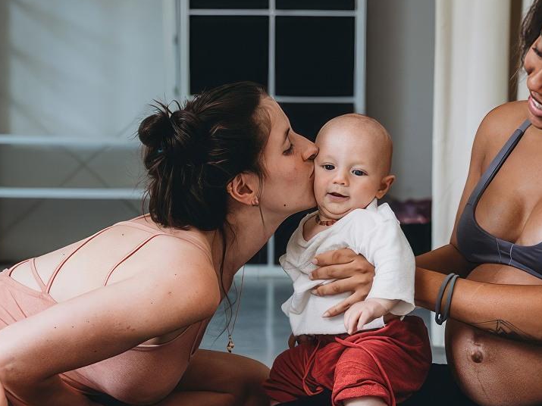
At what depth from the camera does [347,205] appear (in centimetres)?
165

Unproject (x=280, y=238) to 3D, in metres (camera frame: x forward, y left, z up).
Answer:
(4.56, -0.06, -0.20)

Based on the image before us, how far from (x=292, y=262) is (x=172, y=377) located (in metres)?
0.34

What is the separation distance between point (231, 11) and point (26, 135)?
5.41 feet

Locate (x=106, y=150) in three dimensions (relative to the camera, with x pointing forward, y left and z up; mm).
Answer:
(5137, 1042, 334)

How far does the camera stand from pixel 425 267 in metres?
1.79

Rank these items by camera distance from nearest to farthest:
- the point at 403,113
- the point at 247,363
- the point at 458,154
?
the point at 247,363 < the point at 458,154 < the point at 403,113

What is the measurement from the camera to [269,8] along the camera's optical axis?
4.37m

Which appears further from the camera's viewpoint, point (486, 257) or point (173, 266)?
point (486, 257)

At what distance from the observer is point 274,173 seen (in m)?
1.63

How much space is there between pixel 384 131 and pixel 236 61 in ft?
9.26

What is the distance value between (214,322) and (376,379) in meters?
2.14

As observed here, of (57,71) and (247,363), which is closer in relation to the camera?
(247,363)

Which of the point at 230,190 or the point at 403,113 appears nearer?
the point at 230,190

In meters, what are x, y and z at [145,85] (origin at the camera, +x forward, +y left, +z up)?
(5.11, 0.79, 0.74)

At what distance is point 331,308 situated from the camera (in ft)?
5.20

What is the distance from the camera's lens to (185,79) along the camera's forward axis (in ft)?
14.2

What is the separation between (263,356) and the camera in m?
2.91

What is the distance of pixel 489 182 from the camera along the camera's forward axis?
1.69 metres

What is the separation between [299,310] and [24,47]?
3900mm

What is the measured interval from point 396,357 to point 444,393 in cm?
19

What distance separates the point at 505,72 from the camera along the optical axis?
2.79m

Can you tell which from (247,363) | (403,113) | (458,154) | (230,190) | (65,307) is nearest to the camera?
(65,307)
